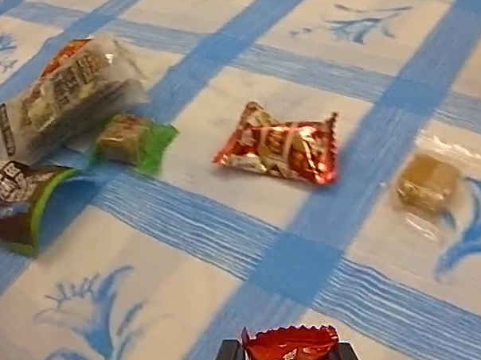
> If a caption for this image read 'the red foil candy at pixel (278, 141) is on the right, the brown candy at pixel (426, 182) is on the left', would the caption contain an error?
yes
> Which side of the red foil candy at pixel (278, 141), left or right in the camera view, faces away from the brown candy at pixel (426, 182)?
left
